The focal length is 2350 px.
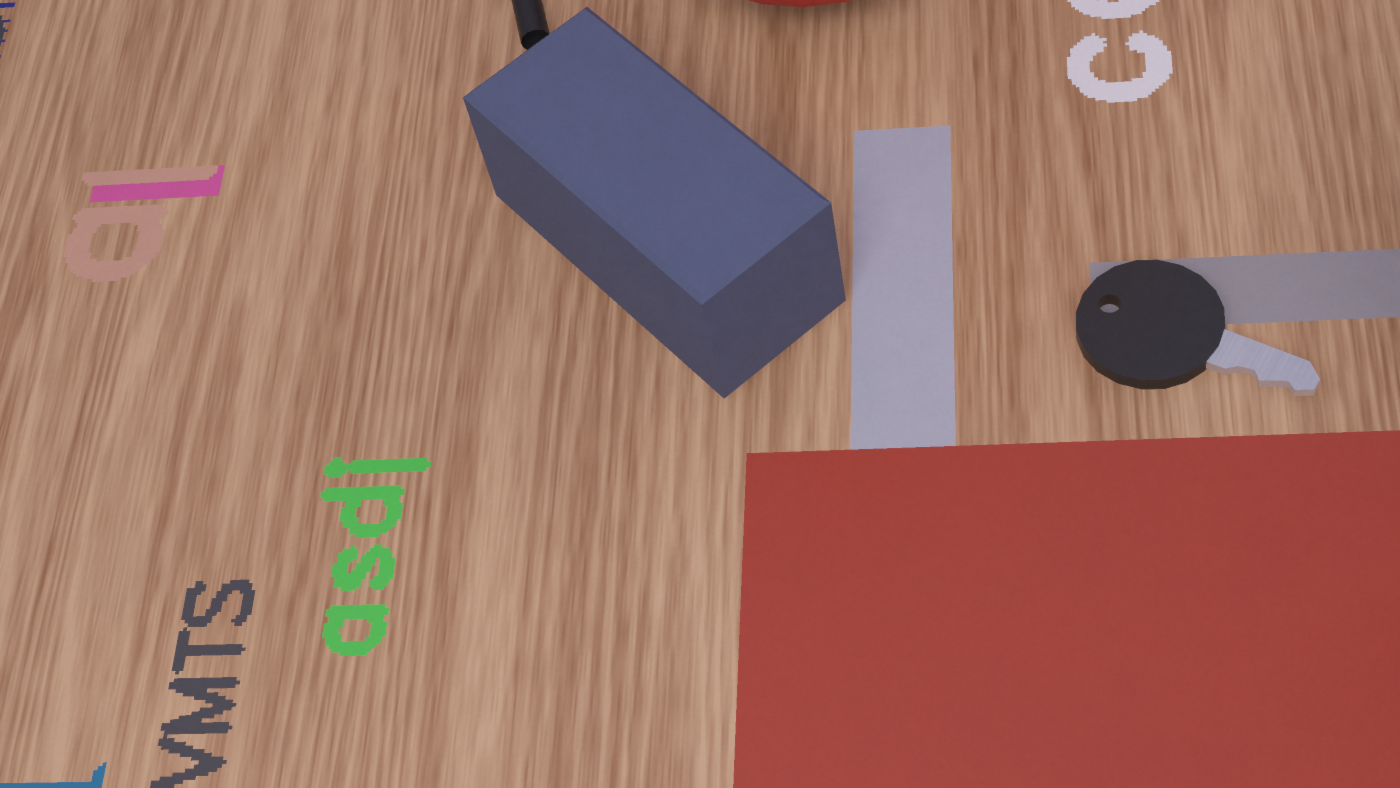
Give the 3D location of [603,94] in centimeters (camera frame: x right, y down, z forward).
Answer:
(-1.8, -5.5, 42.9)

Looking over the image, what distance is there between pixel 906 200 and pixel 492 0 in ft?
0.340

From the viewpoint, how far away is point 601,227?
1.374ft

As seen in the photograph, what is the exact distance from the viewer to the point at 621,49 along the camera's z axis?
435 millimetres

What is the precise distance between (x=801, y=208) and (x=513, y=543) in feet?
0.256

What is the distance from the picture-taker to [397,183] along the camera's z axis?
1.530 ft

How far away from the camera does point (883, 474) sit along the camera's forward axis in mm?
414

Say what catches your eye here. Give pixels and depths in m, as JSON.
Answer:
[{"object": "block", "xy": [659, 200], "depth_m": 0.414}]

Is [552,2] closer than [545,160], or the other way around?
[545,160]

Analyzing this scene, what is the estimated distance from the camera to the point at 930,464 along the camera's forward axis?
414 millimetres

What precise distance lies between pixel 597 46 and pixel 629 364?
0.194ft

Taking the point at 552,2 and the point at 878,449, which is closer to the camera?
the point at 878,449

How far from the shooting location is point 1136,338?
419mm

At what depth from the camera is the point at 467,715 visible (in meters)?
0.399

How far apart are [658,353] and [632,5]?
0.287 feet

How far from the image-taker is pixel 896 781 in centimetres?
38.2

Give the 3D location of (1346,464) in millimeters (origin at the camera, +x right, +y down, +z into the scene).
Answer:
(111, 12, 402)

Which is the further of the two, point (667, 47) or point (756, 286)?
point (667, 47)
